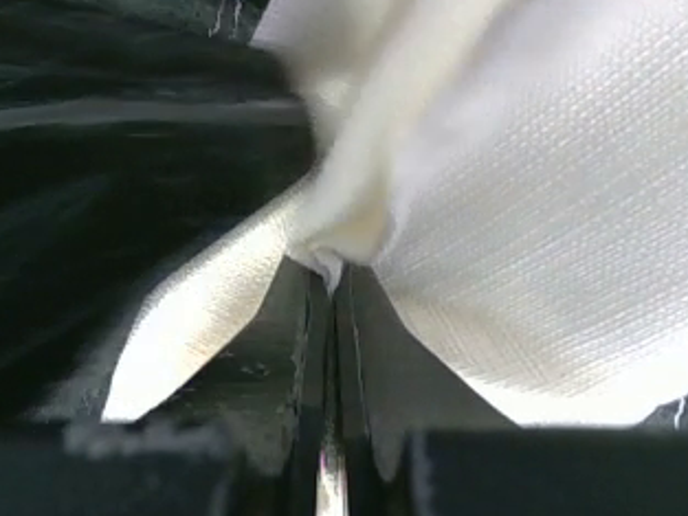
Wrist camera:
As far as I can tell, pixel x=176, y=435 is 3.5 centimetres from the camera.
Relative to the camera, pixel x=139, y=47 sits at a depth of 9.9 centimetres.
Seen from the camera, pixel x=594, y=170 lies at a depth of 11.7 centimetres.
The z-distance from the camera to pixel x=420, y=23 is 11.5 centimetres.
The segment joining pixel x=139, y=47 and pixel x=420, y=23 has a length of 3.9 centimetres.
Pixel x=585, y=330 appears at a camera distance of 13.0 centimetres.
distance from pixel x=594, y=170 to pixel x=176, y=435 is roughly 9.4 centimetres
The distance separating pixel x=585, y=330 and pixel x=620, y=25 is roughly 4.6 centimetres.
